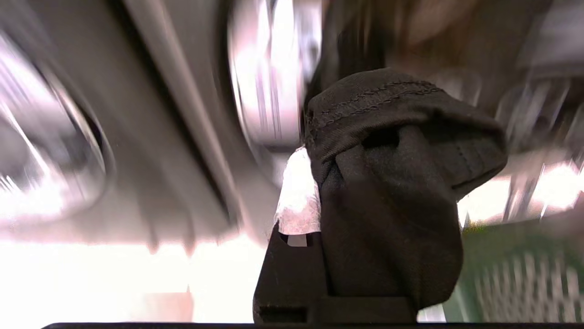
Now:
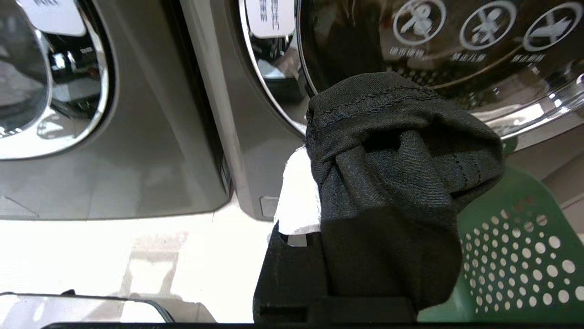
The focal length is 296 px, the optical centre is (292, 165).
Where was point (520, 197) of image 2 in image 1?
[544, 240]
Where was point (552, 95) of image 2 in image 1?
out of view
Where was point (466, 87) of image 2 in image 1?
hidden
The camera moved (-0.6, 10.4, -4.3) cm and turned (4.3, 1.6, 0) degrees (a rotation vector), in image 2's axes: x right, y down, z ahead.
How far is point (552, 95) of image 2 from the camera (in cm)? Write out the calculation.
Match in image 1: out of view, so can't triangulate
Depth ≈ 40.1 cm
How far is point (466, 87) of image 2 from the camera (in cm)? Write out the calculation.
Match in image 1: hidden, so can't triangulate
Depth ≈ 38.9 cm
